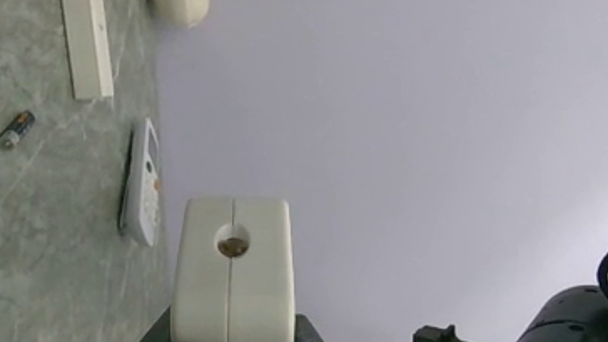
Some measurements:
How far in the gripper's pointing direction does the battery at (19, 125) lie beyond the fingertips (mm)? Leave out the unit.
229
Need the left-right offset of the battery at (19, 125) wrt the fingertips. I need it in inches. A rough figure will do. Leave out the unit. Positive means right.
-6
